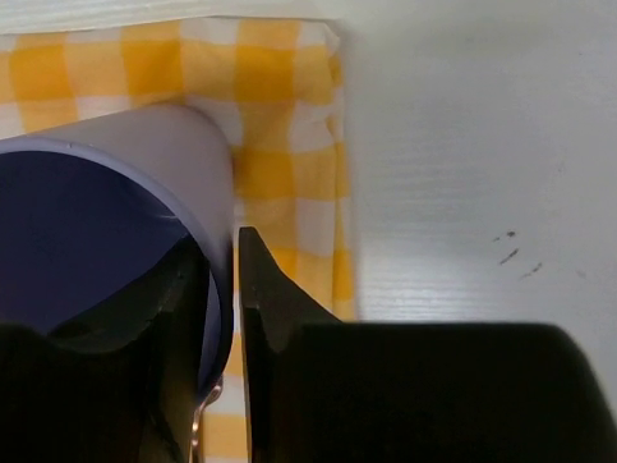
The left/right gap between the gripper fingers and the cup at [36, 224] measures seven centimetres left.
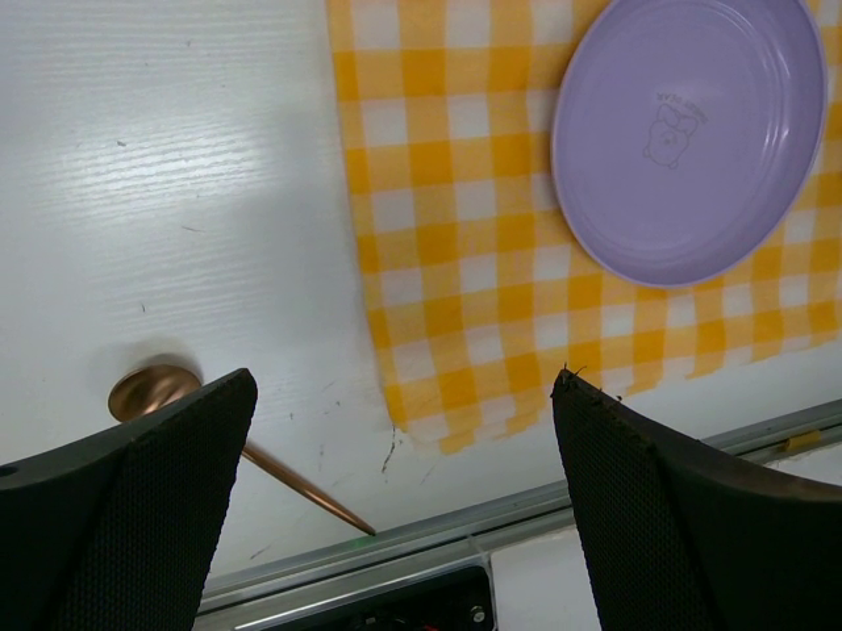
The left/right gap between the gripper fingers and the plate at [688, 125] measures eighteen centimetres right.
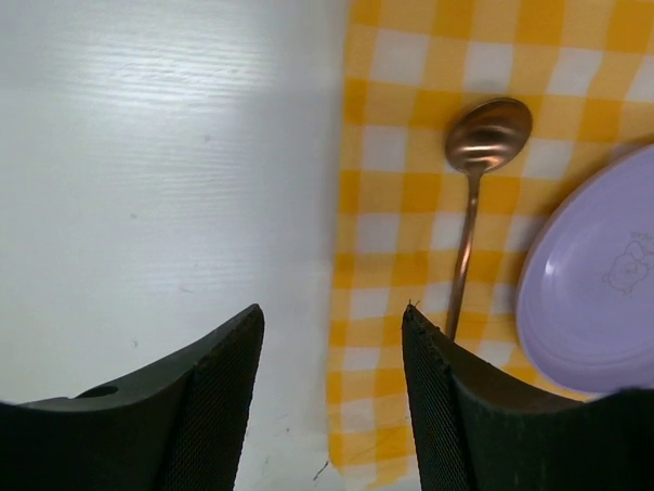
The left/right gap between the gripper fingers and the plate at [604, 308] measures twenty centimetres right.
